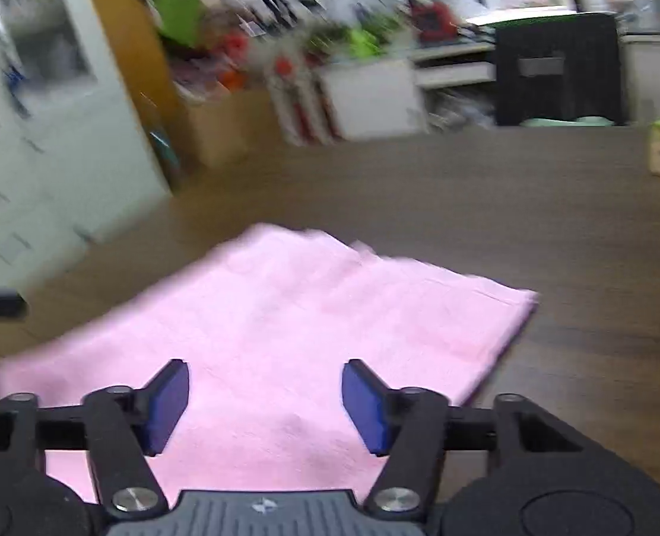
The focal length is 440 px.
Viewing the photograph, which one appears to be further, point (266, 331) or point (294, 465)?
point (266, 331)

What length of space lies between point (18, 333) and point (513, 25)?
120.5 centimetres

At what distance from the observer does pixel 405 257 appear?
36.0 centimetres

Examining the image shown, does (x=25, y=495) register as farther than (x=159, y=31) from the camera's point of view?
No

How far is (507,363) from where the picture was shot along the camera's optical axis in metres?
0.232

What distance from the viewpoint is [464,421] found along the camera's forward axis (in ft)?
0.281

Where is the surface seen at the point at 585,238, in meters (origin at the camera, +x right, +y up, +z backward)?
(0.205, 0.023, -0.314)

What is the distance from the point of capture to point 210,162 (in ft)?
5.849

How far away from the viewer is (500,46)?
3.299 ft

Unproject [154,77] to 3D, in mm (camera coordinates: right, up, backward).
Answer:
(-836, 943, -1937)

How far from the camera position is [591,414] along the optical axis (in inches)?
7.21

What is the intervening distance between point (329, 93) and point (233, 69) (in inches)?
29.47

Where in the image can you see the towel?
(282, 319)

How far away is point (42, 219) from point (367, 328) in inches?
51.38

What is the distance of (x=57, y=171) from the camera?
1226 millimetres

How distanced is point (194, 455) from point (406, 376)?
123 mm

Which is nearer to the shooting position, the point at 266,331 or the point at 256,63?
the point at 266,331

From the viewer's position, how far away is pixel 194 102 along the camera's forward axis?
2189mm
